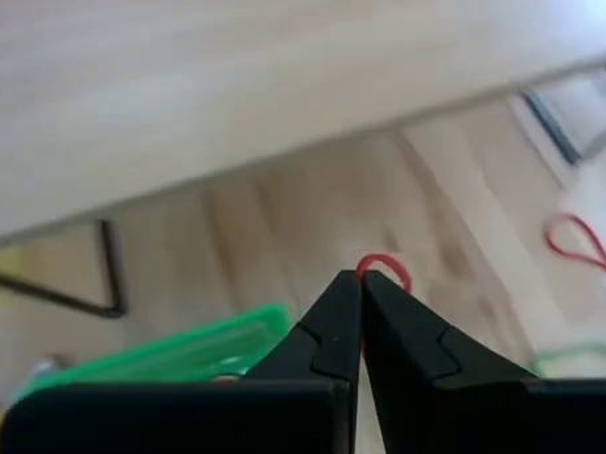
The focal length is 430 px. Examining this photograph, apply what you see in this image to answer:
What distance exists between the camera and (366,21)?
0.727 feet

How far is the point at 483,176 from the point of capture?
341mm

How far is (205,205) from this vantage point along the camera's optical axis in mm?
344

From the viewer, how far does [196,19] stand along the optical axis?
22.5 cm

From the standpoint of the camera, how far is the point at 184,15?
22.6 centimetres

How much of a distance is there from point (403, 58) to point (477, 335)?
0.20 meters

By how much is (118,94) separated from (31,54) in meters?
0.05

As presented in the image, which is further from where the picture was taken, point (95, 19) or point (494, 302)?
point (494, 302)

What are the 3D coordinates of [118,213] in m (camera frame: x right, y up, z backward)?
(-0.081, 0.006, -0.194)

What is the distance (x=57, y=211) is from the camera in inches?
7.37

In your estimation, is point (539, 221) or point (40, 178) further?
point (539, 221)

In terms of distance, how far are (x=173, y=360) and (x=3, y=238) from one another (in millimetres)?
126

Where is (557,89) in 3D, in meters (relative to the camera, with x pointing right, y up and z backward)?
(0.228, 0.123, -0.369)

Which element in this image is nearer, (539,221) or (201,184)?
(201,184)

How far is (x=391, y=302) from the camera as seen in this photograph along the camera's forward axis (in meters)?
0.09

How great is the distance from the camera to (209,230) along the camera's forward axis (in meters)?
0.34

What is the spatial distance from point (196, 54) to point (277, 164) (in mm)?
72

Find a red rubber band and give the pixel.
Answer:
(379, 267)
